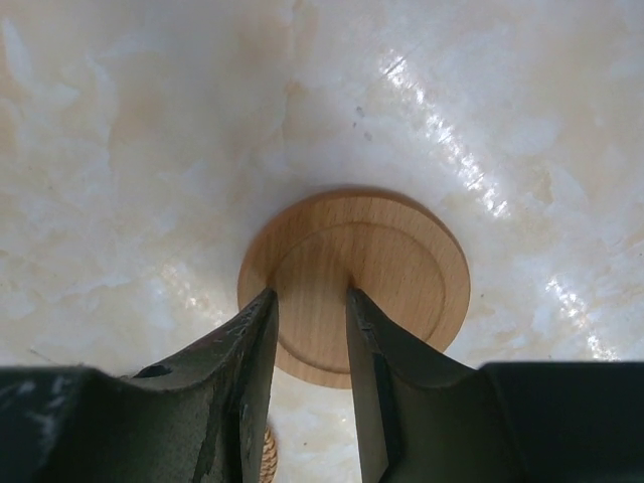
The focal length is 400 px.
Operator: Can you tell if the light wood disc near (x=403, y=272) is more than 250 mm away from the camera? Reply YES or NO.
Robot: NO
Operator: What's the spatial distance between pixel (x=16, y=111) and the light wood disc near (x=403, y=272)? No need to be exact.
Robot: 143 mm
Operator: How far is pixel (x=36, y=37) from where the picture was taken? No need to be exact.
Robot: 118 mm
